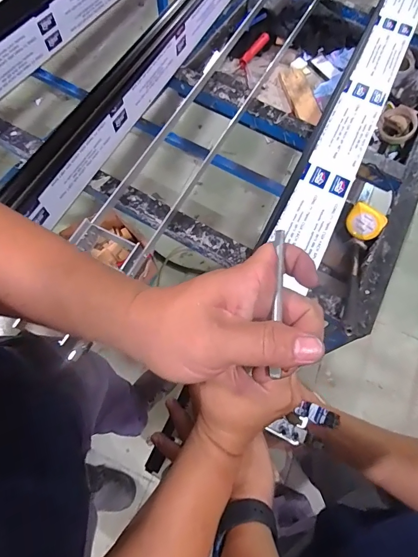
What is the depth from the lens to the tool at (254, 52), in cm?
99.9
